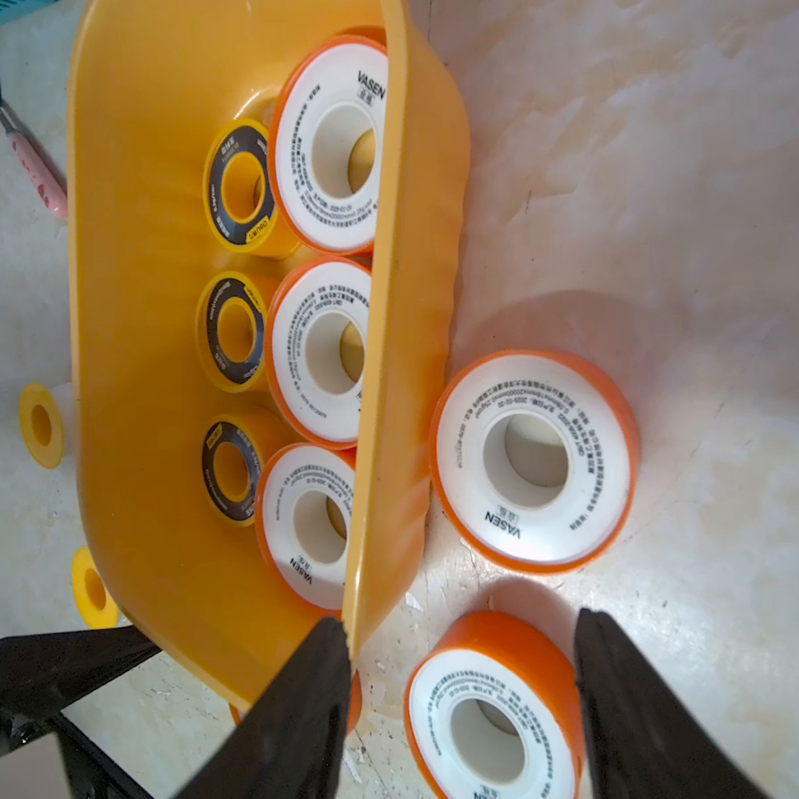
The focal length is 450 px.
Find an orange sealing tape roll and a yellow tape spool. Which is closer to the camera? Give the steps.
Orange sealing tape roll: pixel (319, 309), depth ≈ 18.8 cm
Yellow tape spool: pixel (240, 201), depth ≈ 21.7 cm
Compare the depths: 18.8 < 21.7
Closer to the camera: orange sealing tape roll
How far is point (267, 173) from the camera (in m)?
0.189
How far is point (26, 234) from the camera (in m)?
0.350
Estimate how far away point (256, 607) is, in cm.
20.6
